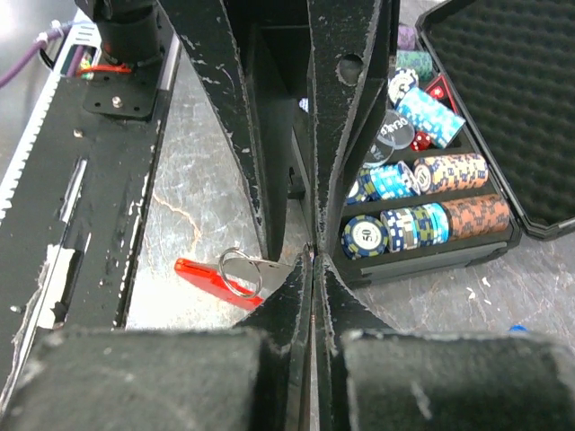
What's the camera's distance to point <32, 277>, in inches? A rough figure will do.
About 14 in
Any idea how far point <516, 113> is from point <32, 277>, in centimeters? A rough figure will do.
About 51 cm
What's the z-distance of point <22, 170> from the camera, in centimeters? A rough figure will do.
About 39 cm
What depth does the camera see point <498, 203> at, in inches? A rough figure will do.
About 14 in
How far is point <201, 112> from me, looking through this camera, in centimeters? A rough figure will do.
About 46 cm
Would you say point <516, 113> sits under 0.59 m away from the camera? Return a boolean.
True
